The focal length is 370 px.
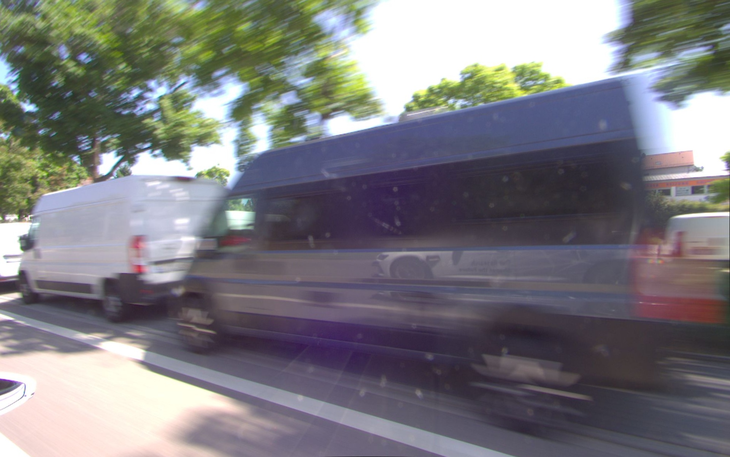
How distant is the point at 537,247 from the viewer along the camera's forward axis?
2.71 meters

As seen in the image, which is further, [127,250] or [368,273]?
[127,250]

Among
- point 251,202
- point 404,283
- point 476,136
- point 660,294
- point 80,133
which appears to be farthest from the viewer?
point 80,133

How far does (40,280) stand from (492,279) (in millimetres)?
9691

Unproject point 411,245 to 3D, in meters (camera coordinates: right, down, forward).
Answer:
(0.40, 0.08, 3.25)

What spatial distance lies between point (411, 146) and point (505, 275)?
131 cm

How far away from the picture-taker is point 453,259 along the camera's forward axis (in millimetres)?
3023

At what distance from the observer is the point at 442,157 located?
307 cm

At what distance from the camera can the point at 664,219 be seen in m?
2.34

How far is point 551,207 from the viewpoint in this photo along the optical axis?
269cm

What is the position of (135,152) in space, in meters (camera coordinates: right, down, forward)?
(-7.67, -2.65, 12.48)

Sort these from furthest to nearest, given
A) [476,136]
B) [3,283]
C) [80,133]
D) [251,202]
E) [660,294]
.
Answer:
[80,133]
[3,283]
[251,202]
[476,136]
[660,294]

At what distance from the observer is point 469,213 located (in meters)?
2.94

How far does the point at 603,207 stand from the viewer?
2.46 meters

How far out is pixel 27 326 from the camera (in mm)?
6345

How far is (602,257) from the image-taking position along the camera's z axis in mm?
2517

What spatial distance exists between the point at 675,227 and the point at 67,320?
873 centimetres

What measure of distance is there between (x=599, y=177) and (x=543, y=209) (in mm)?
400

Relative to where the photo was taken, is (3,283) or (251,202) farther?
(3,283)

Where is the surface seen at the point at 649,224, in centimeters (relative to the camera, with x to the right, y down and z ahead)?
(181, -7, 238)

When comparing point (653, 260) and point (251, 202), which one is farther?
point (251, 202)

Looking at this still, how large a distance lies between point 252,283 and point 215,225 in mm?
1039

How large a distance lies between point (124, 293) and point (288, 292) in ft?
13.2
